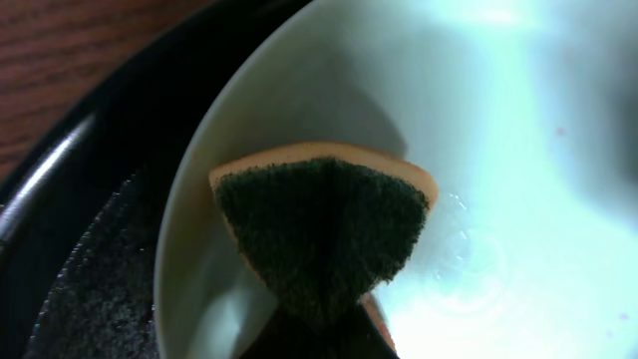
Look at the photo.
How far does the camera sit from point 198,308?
Point 198,308 sits about 3.6 in away.
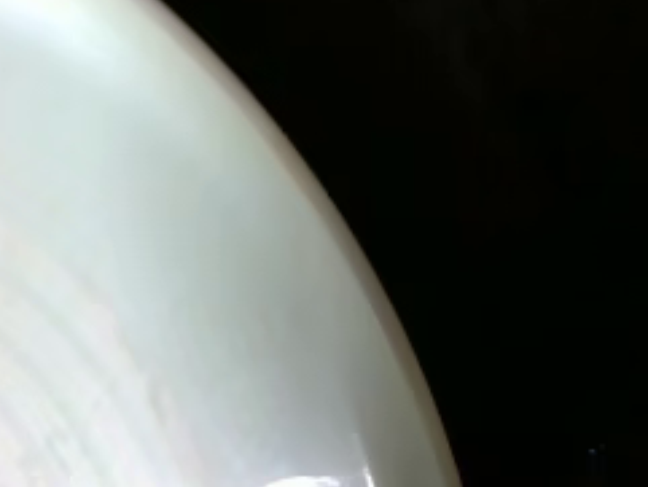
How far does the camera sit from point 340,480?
Point 340,480 sits about 4.1 in away.
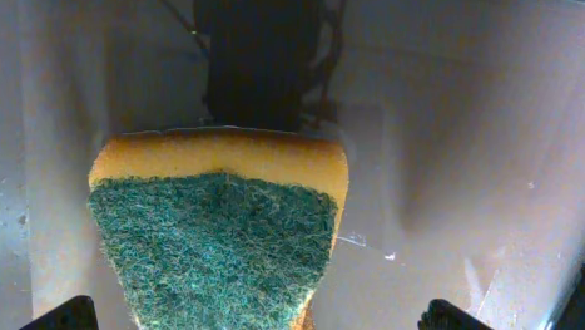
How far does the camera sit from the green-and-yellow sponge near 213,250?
The green-and-yellow sponge near 213,250 sits about 3.1 in away.
